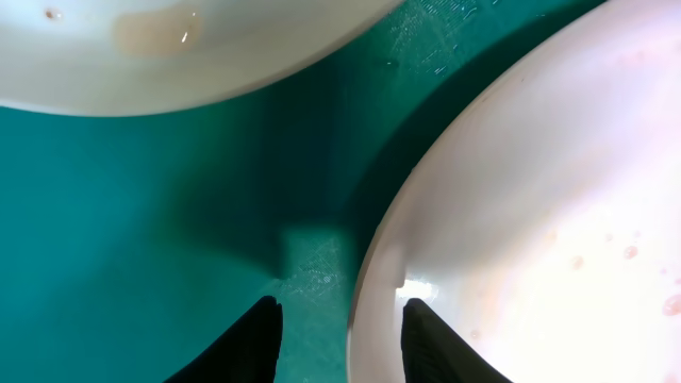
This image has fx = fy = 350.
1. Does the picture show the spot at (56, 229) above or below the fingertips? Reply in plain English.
In the picture, the spot at (56, 229) is above the fingertips.
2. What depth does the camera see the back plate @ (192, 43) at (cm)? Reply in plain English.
Close to 8.0 centimetres.
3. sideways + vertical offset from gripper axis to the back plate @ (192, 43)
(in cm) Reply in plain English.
Needs 3.4 centimetres left and 6.8 centimetres up to point at the back plate @ (192, 43).
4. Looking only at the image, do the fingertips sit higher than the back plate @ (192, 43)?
No.
